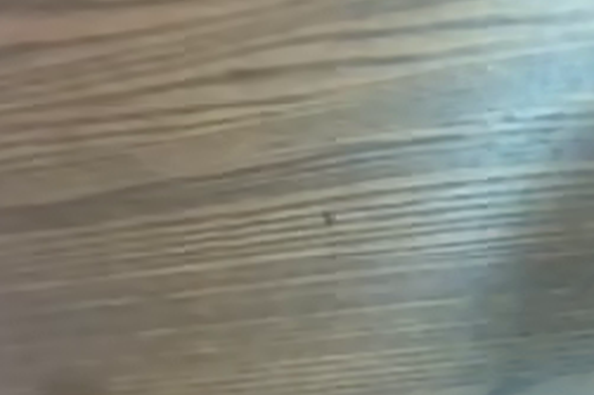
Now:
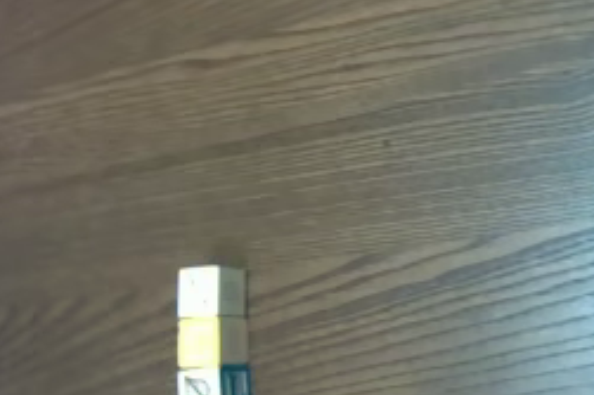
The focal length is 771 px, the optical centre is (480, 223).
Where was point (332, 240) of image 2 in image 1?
[252, 379]
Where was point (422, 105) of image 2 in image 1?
[387, 150]
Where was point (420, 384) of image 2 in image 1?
out of view
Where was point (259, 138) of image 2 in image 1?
[90, 200]
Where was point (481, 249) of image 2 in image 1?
out of view
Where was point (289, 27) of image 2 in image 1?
out of view
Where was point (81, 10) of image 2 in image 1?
out of view
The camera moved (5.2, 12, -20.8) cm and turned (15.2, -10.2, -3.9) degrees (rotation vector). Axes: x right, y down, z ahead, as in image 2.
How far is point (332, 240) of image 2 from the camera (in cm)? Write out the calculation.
Same point in image 1: (252, 379)
Lens distortion: small
Corrected for the turn = (252, 379) rotated by (-15.2, 10.2, 3.9) degrees = (364, 586)
Parallax in y = 586 - 240 = 346 px
Pixels from centre = 586 - 223 = 363 px
Depth = (focal length * move down - pixels from centre * move ahead) / parallax = (771 * 12 - 363 * (-20.8)) / 346 = (9252 - (-7550.4)) / 346 = 16802.4 / 346 = 48.6 cm
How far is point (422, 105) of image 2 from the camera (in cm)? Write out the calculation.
Same point in image 1: (387, 150)
Lens distortion: small
Corrected for the turn = (387, 150) rotated by (-15.2, 10.2, 3.9) degrees = (523, 355)
Parallax in y = 355 - 105 = 250 px
Pixels from centre = 355 - 223 = 132 px
Depth = (focal length * move down - pixels from centre * move ahead) / parallax = (771 * 12 - 132 * (-20.8)) / 250 = (9252 - (-2745.6)) / 250 = 11997.6 / 250 = 48.0 cm
